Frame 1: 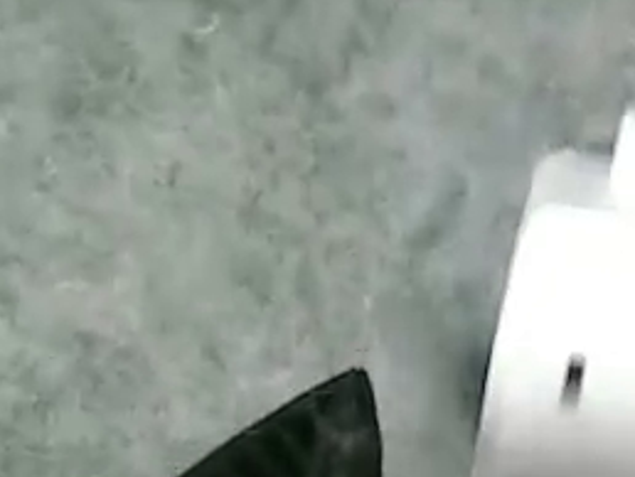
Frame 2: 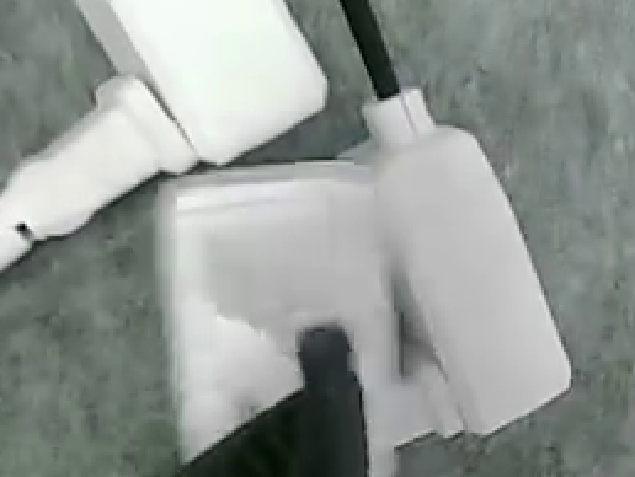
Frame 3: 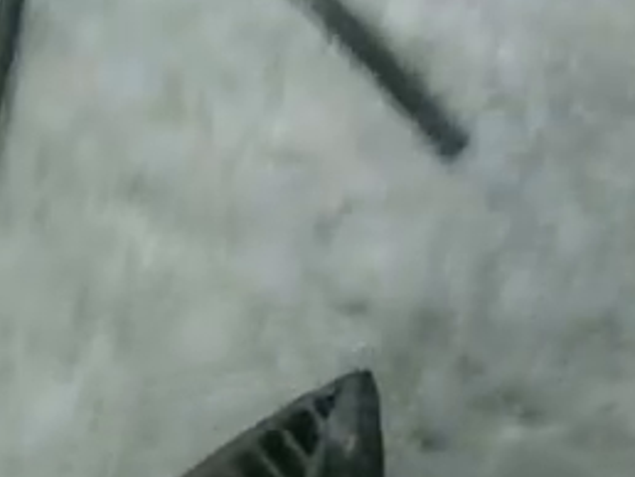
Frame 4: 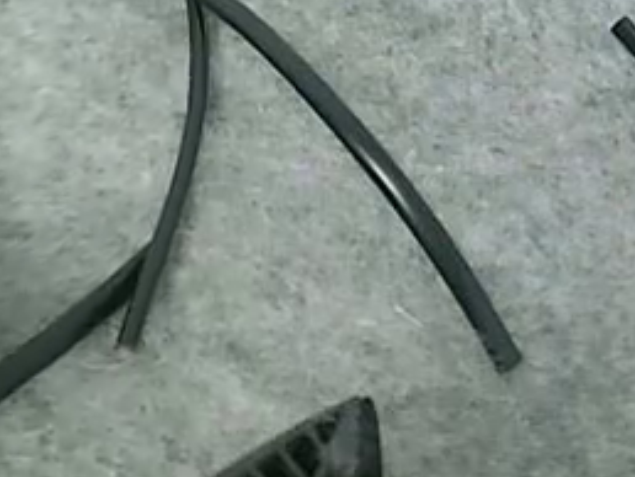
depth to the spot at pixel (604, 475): 0.19 metres
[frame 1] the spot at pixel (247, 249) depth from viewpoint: 0.15 metres
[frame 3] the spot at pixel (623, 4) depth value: 0.19 metres
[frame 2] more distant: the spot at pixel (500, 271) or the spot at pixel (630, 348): The spot at pixel (630, 348)
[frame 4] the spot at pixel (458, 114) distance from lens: 0.22 metres
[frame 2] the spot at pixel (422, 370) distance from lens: 0.19 metres
